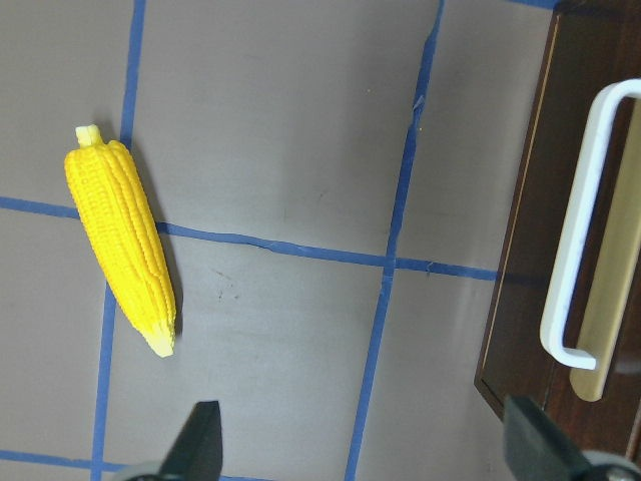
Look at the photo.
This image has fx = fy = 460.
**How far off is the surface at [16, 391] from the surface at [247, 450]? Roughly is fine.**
~9 in

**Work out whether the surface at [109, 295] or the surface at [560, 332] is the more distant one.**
the surface at [109, 295]

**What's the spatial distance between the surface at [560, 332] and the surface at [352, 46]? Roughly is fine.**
~11 in

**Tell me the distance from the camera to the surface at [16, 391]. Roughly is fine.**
~17 in

